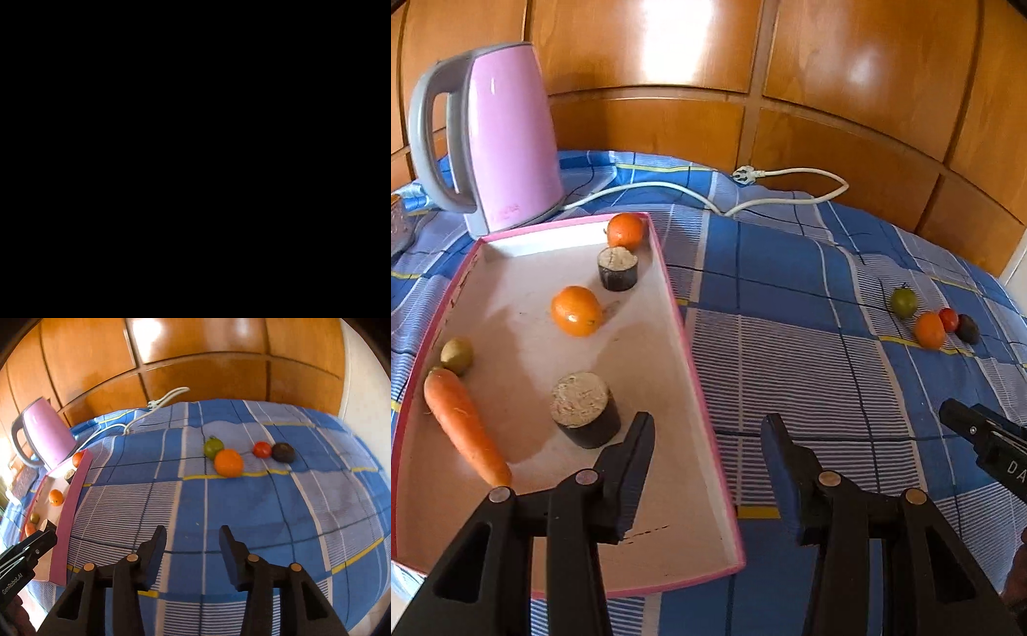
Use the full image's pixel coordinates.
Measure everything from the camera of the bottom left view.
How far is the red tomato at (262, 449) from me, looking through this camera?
About 20.9 cm
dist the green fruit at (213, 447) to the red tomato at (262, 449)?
About 7.7 cm
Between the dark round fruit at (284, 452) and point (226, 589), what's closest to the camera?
Point (226, 589)
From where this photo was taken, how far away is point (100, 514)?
About 19.1 cm
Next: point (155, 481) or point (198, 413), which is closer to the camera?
Point (155, 481)
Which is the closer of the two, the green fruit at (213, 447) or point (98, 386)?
The green fruit at (213, 447)
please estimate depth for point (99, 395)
About 37.0 cm
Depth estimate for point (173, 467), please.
About 23.6 cm
